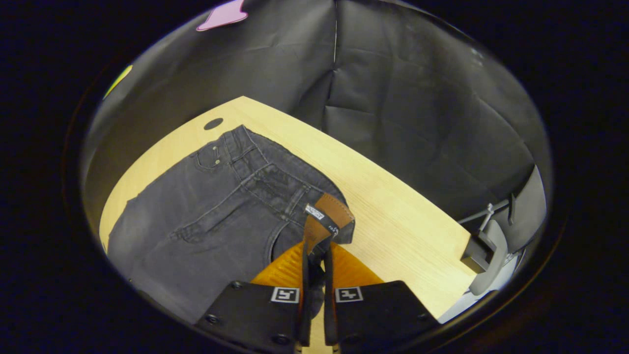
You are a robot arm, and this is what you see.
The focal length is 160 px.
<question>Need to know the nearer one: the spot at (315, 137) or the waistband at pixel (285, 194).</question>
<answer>Should be the waistband at pixel (285, 194).</answer>
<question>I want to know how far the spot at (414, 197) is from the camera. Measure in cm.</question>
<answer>Looks like 18.7 centimetres.</answer>
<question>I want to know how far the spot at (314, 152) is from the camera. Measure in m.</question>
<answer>The spot at (314, 152) sits about 0.243 metres away.</answer>
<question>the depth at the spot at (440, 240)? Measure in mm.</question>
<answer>About 143 millimetres.</answer>
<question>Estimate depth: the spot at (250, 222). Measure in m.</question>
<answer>0.153 metres.</answer>
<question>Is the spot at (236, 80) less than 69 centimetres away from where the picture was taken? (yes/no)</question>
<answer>Yes</answer>
